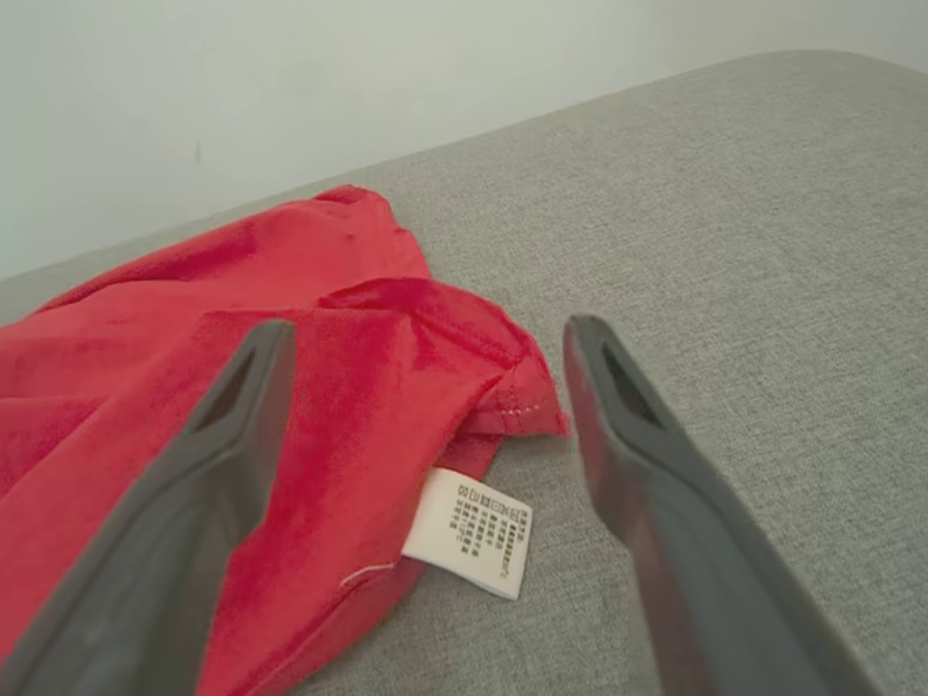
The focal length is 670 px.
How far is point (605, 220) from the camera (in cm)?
30.2
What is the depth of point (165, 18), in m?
0.541
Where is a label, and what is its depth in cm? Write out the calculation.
Position in the image: (469, 530)
Edge pixels: (417, 509), (526, 555)
Span in the image = √((526 - 417)² + (555 - 509)²) = 118 px
True span ≈ 3.2 cm
Depth = focal length × true span / span in the image = 670 × 3.2 / 118 = 18.2 cm
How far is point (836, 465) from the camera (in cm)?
18.3
